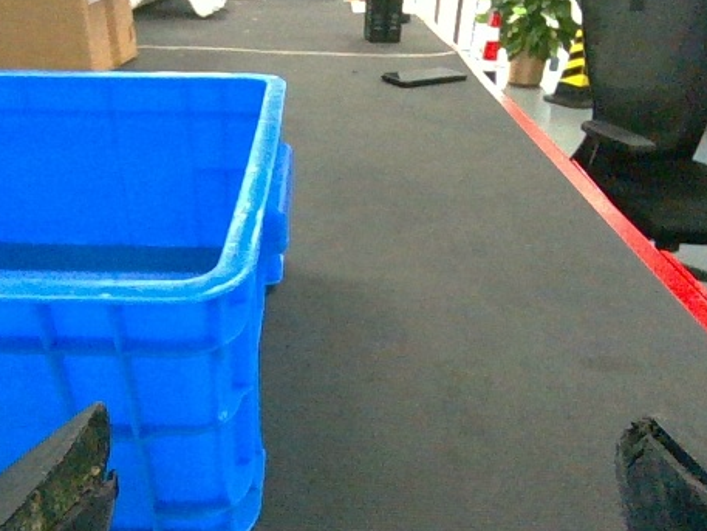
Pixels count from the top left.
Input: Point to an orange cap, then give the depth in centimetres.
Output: I can't answer that: there isn't an orange cap in the photo.
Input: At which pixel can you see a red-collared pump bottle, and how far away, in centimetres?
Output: I can't tell, because I don't see any red-collared pump bottle.
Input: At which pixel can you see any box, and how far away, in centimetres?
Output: (206,469), 29.6 cm
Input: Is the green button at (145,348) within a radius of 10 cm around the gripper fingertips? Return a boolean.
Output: I can't see the green button here.
